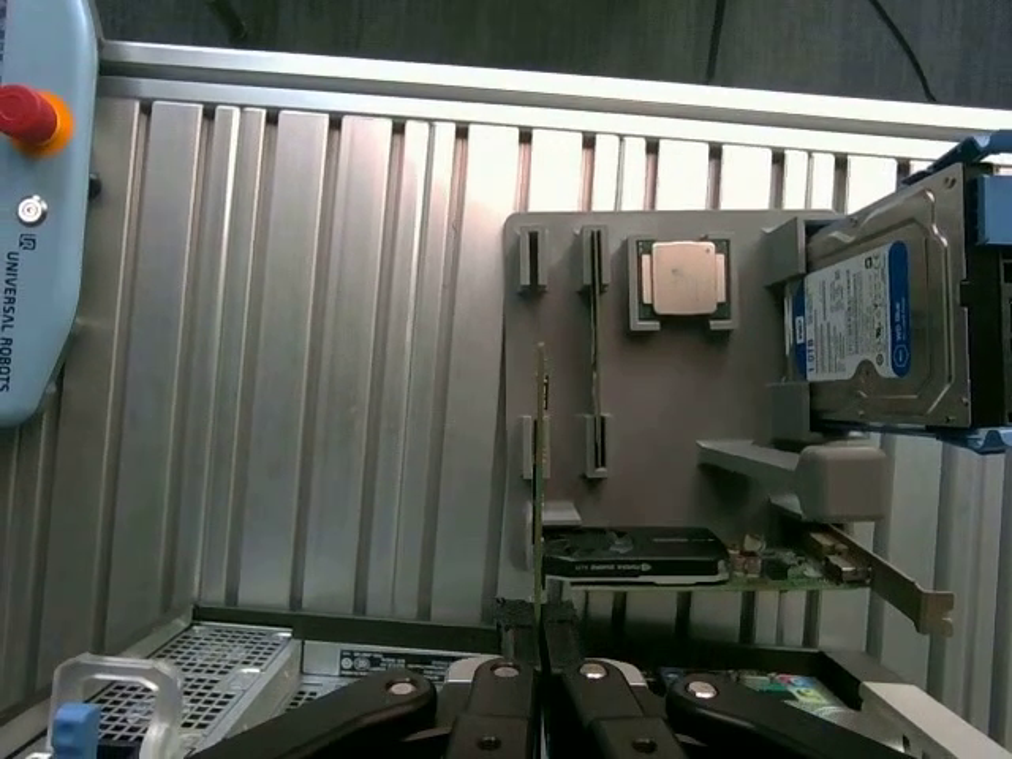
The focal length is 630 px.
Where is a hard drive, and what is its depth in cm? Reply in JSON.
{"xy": [897, 331], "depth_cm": 26.7}
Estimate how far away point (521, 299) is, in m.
0.38
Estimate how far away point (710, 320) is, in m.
0.37
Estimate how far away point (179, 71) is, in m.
0.39
